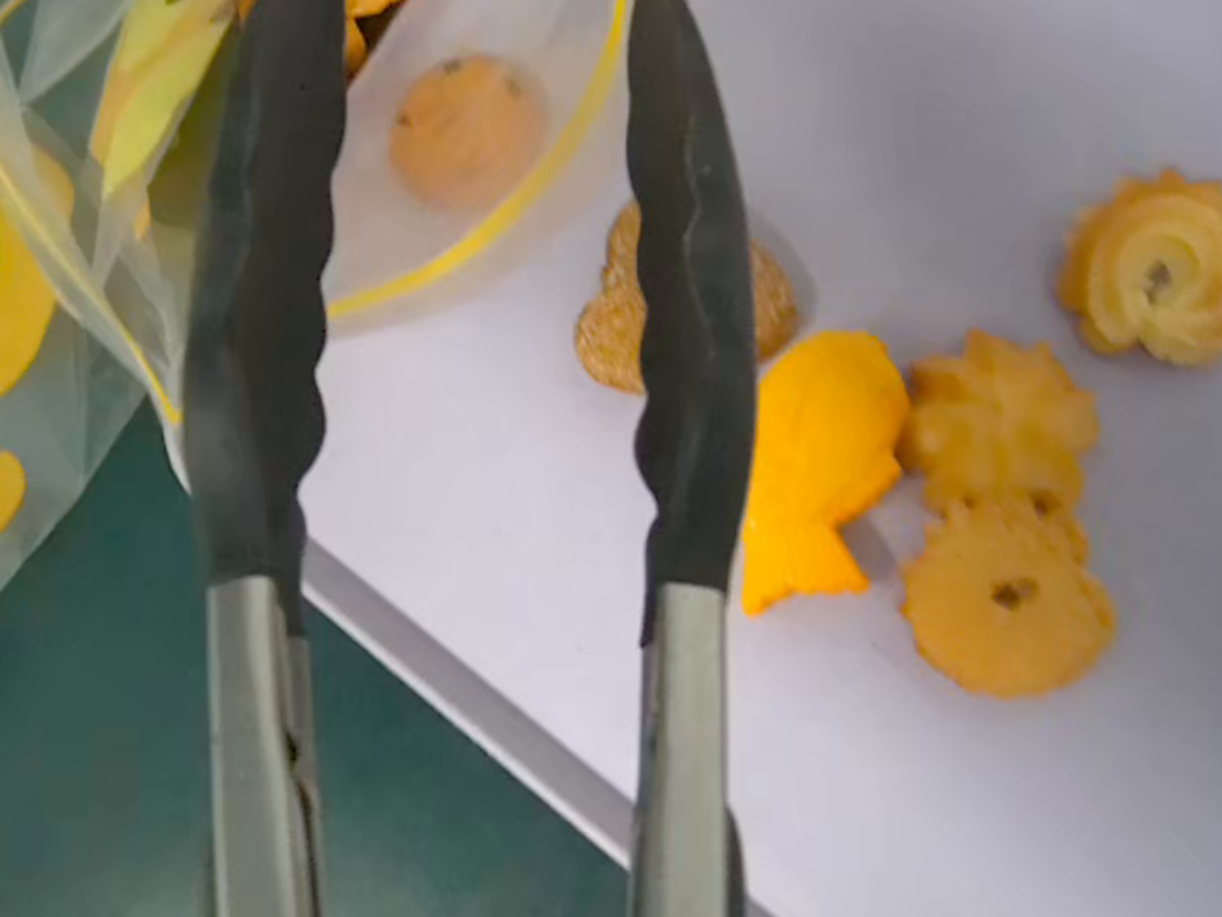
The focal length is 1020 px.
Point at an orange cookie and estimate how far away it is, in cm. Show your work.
Position in the image: (1013, 618)
Endpoints: (914, 638), (1084, 565)
Apparent size = sqrt((1084 - 914)^2 + (638 - 565)^2) = 185 px
Actual size: about 3.8 cm
Distance = focal length * actual size / apparent size = 1020 * 3.8 / 185 = 21.0 cm
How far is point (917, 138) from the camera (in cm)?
25.3
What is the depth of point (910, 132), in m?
0.254
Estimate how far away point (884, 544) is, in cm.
24.0
